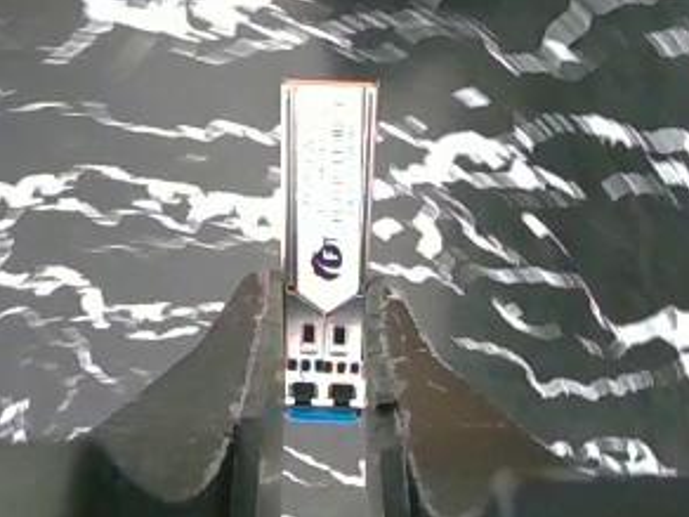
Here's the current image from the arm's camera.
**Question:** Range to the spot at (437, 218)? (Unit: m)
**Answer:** Somewhere near 0.397 m.

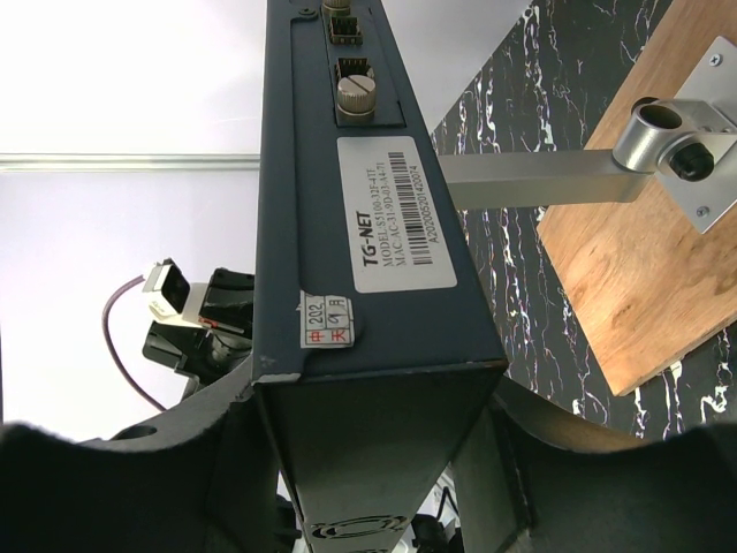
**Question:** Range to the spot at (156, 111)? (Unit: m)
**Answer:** Somewhere near 0.808 m.

